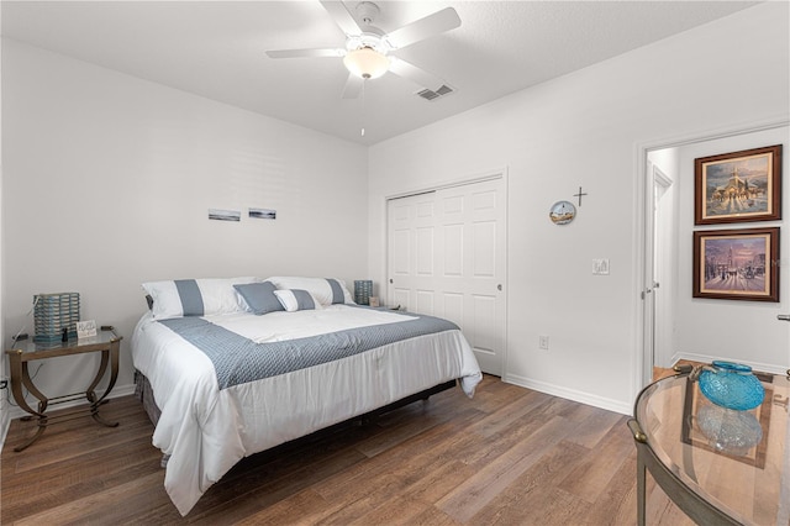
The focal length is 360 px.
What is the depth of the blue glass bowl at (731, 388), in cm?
118.8
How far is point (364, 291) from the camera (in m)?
4.582
